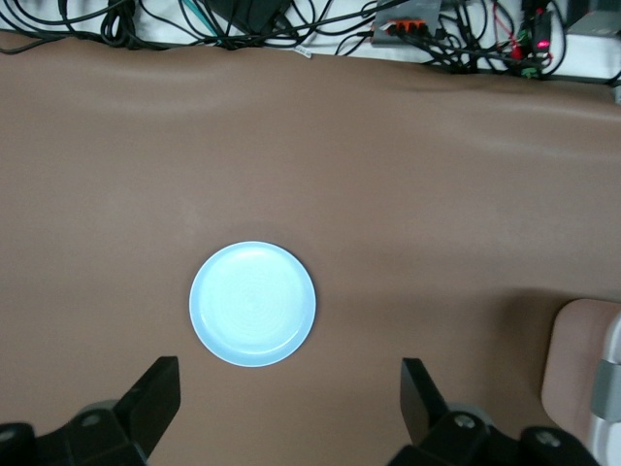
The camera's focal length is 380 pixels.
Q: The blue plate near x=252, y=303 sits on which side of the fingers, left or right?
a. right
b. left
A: b.
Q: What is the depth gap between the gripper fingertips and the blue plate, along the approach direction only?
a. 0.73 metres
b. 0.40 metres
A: b.
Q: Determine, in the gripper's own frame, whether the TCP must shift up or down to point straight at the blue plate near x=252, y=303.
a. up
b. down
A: b.
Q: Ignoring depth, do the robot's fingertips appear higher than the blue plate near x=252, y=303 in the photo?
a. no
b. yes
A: a.
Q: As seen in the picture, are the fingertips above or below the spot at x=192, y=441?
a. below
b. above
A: b.
